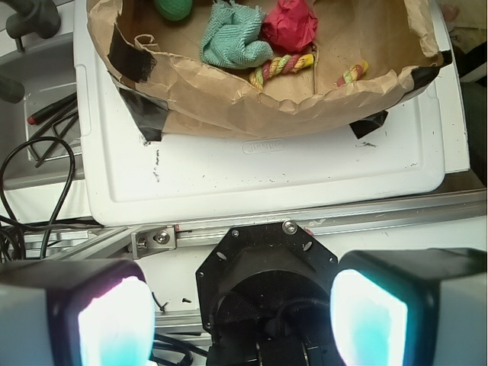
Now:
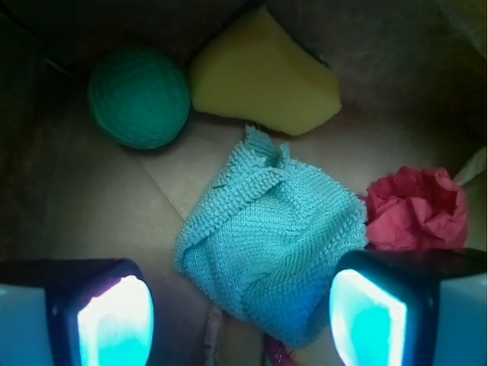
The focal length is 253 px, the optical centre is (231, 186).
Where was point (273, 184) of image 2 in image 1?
[230, 15]
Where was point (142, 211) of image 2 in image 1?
[183, 48]
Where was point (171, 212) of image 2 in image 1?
[195, 46]
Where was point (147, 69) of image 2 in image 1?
out of view
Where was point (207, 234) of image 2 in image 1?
[209, 39]
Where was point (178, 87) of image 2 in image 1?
out of view
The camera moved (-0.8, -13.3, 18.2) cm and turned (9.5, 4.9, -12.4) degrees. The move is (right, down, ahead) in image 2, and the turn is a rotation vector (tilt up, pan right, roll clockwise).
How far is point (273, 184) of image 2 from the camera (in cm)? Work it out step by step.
Match in image 1: (230, 15)
Lens distortion: too large to triangulate
Depth by eye ≈ 10.1 cm
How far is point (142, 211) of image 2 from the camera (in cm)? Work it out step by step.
Match in image 1: (183, 48)
Lens distortion: small
Without the rotation = (183, 48) rotated by (-9.5, -4.9, 12.4) degrees = (190, 88)
Parallax in y = 88 - 211 = -123 px
Pixels from centre = 88 - 186 = -98 px
Depth = (focal length * move down - pixels from centre * move ahead) / parallax = (253 * (-13.3) - (-98) * 18.2) / (-123) = (-3364.9 - (-1783.6)) / (-123) = -1581.3 / (-123) = 12.9 cm
